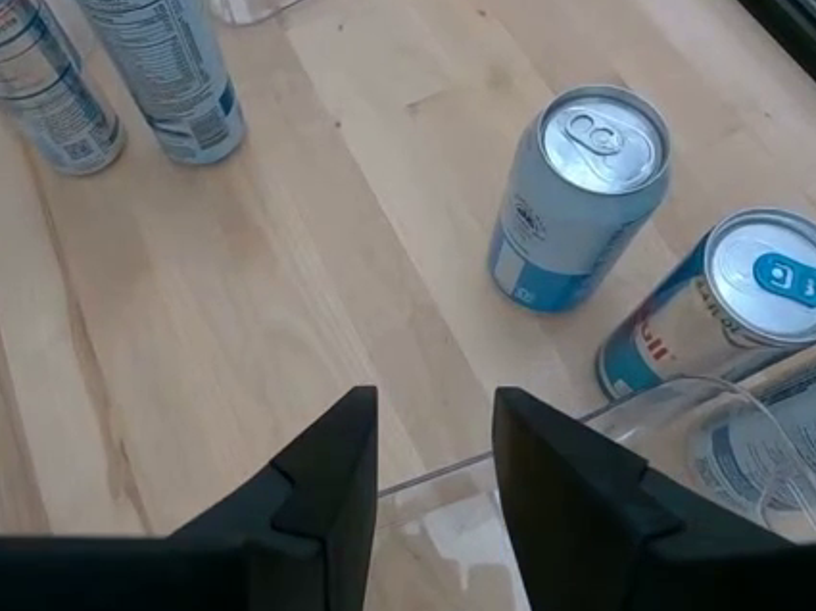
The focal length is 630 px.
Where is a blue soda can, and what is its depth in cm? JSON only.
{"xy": [592, 160], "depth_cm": 24.9}
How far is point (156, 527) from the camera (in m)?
0.315
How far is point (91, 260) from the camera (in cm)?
37.5
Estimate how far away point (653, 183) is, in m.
0.244
